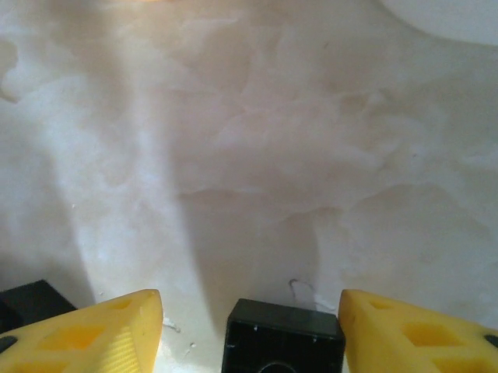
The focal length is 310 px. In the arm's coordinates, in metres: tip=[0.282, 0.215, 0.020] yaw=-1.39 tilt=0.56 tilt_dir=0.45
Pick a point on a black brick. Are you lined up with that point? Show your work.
Black brick: at (284, 338)
Going straight down, the gripper lands at: (251, 305)
Offset right in the picture ~ 0.011 m
Offset up in the picture ~ -0.006 m
Picture right, in the arm's axes = (cos(yaw), sin(yaw)) = (cos(-1.39), sin(-1.39)) = (0.180, -0.984)
Picture up, in the arm's axes = (-sin(yaw), cos(yaw)) = (0.984, 0.180)
Move = offset right * picture right + offset up * picture up = 0.011 * (0.180, -0.984) + (-0.006) * (0.984, 0.180) = (-0.004, -0.012) m
Goal = tip + move = (0.282, 0.215) + (-0.004, -0.012) = (0.278, 0.203) m
Length of the move = sqrt((-0.004)**2 + (-0.012)**2) = 0.013 m
Lined up (within 0.02 m)? 0.013 < 0.02, so yes
